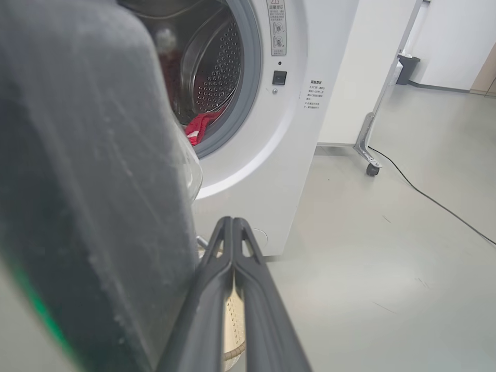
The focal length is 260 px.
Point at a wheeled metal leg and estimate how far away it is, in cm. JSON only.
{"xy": [375, 165], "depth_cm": 107.1}
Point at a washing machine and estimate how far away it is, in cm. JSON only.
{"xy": [250, 50], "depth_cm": 35.5}
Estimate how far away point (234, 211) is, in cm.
53.2
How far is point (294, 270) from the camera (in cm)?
66.3
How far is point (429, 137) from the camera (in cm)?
156.6
